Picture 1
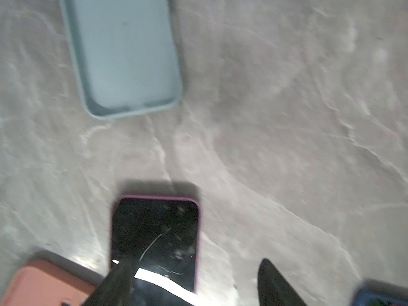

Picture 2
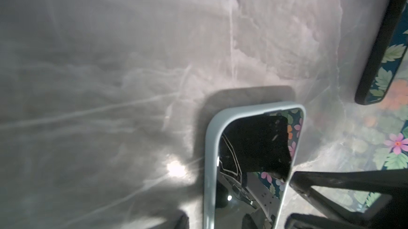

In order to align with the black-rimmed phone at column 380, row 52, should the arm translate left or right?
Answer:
Right.
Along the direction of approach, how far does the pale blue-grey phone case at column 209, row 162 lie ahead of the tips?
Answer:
About 0.2 inches.
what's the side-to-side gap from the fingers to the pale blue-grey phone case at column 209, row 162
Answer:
Left: 0.1 inches.
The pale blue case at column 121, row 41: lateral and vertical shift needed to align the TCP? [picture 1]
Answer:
Left: 2.2 inches, up: 3.5 inches.
